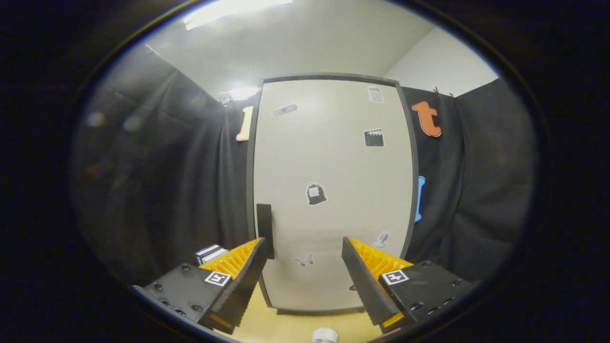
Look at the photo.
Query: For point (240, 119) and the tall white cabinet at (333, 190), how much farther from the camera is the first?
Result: 27.4 inches
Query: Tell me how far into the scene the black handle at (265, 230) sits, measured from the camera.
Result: 11.5 inches
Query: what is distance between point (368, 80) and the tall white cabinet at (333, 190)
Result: 13.2 inches
